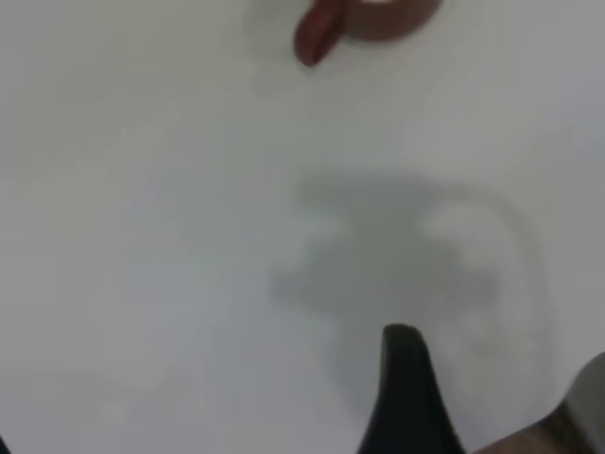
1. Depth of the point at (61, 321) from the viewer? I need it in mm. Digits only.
477
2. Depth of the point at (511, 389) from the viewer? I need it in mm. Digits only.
430
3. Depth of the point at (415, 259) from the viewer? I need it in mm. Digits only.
433
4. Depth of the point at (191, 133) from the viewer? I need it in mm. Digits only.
453
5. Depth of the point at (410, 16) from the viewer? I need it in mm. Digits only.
397
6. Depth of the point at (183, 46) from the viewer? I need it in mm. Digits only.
451
